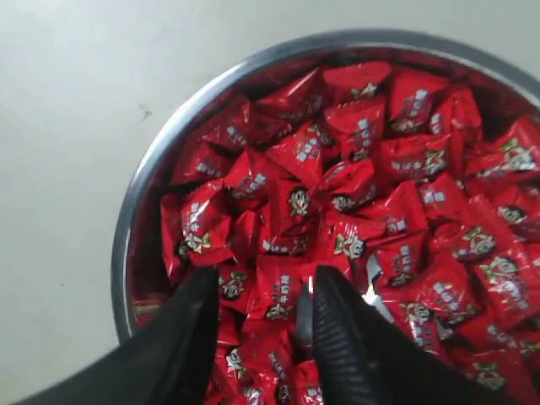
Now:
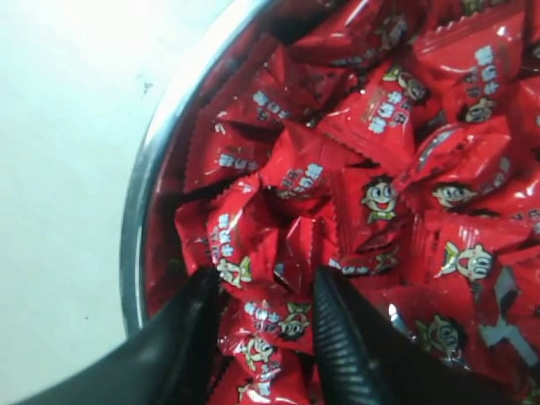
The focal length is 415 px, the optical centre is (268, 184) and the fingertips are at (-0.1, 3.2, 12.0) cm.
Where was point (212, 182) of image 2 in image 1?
[190, 181]
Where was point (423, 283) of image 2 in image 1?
[322, 260]
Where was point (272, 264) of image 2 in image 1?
[225, 241]
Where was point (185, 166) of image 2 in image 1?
[174, 168]
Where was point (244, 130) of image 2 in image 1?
[217, 149]
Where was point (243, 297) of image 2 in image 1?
[200, 263]
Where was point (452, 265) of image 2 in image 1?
[340, 248]
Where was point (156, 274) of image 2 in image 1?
[139, 242]
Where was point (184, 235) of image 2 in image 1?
[164, 215]
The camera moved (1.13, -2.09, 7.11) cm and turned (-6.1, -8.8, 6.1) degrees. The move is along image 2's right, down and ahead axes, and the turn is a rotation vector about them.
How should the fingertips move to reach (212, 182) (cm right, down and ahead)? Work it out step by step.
Same point in image 1: (190, 181)
Lens distortion: small
Corrected for the turn = (190, 181) rotated by (6.1, 8.8, -6.1) degrees = (252, 142)
Shift in x = 252 − 212 = 40 px
Pixels from centre = 252 − 268 = -16 px
Depth = (focal length × move right − pixels from centre × move ahead) ÷ shift = (415 × 1.13 − (-16) × 7.11) ÷ 40 = (468.95 − (-113.76)) ÷ 40 = 582.71 ÷ 40 = 14.6 cm
Right of the camera = (x − centre x) × depth ÷ focal length = (212 − 268) × 14.6 ÷ 415 = -2.0 cm
Down from the camera = (y − centre y) × depth ÷ focal length = (182 − 184) × 14.6 ÷ 415 = -0.1 cm
From the fingertips = (right, down, depth) − fingertips = (-2.0, -0.1, 14.6) − (-0.1, 3.2, 12.0) = (-1.9, -3.3, 2.6) cm
Between the fingers? no
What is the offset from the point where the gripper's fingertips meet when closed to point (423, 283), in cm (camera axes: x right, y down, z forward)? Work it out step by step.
Same point in image 1: (322, 260)
Lens distortion: small
Corrected for the turn = (322, 260) rotated by (6.1, 8.8, -6.1) degrees = (393, 207)
Shift in y = 207 − 283 = -76 px
Pixels from centre = 207 − 184 = 23 px
Depth = (focal length × move down − pixels from centre × move ahead) ÷ shift = (415 × (-2.09) − 23 × 7.11) ÷ (-76) = (-867.35 − 163.53) ÷ (-76) = -1030.88 ÷ (-76) = 13.6 cm
Right of the camera = (x − centre x) × depth ÷ focal length = (423 − 268) × 13.6 ÷ 415 = 5.1 cm
Down from the camera = (y − centre y) × depth ÷ focal length = (283 − 184) × 13.6 ÷ 415 = 3.2 cm
From the fingertips = (right, down, depth) − fingertips = (5.1, 3.2, 13.6) − (-0.1, 3.2, 12.0) = (5.2, 0.0, 1.6) cm
Between the fingers? no
